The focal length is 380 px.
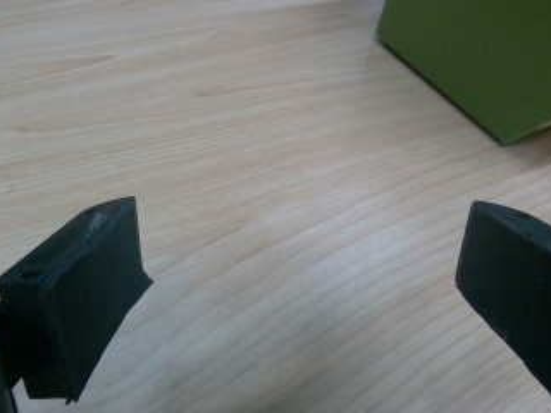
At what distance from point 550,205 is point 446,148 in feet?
0.176

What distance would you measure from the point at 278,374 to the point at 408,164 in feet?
0.396

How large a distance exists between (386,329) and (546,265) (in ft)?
0.244

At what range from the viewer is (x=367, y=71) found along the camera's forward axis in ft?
0.781

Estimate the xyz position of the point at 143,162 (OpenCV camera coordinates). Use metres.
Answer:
(-0.062, -0.021, 0.174)

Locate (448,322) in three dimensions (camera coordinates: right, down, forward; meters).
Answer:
(0.064, 0.043, 0.139)

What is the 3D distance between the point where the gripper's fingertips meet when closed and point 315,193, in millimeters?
61

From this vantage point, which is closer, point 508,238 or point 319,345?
point 508,238

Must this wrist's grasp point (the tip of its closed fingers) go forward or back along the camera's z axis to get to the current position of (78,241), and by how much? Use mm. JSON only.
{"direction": "back", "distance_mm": 42}

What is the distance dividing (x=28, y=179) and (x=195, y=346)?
0.107m

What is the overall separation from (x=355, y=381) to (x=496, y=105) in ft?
0.525

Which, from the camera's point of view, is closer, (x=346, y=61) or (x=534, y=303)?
(x=534, y=303)

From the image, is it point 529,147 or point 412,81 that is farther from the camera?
point 412,81

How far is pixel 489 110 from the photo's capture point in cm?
20.2

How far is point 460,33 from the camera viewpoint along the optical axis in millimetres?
203

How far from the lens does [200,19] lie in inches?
10.27

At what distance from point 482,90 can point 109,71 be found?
0.685 ft

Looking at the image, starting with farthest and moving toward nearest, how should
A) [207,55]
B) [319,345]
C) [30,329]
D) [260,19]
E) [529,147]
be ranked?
[260,19]
[207,55]
[529,147]
[319,345]
[30,329]

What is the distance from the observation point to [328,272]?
0.147 meters

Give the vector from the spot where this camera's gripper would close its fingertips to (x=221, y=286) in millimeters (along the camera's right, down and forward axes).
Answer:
(-27, 22, 26)

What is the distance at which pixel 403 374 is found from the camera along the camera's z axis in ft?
0.414

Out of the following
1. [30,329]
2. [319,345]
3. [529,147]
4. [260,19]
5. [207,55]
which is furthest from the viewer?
[260,19]

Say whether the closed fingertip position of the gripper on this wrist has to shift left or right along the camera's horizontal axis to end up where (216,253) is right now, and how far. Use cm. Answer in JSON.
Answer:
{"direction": "left", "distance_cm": 3.0}

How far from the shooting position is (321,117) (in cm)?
20.5

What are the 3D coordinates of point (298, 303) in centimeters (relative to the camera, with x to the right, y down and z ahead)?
(0.8, 3.6, 13.8)

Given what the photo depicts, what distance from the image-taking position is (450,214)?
6.75 inches

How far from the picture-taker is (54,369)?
6.4cm
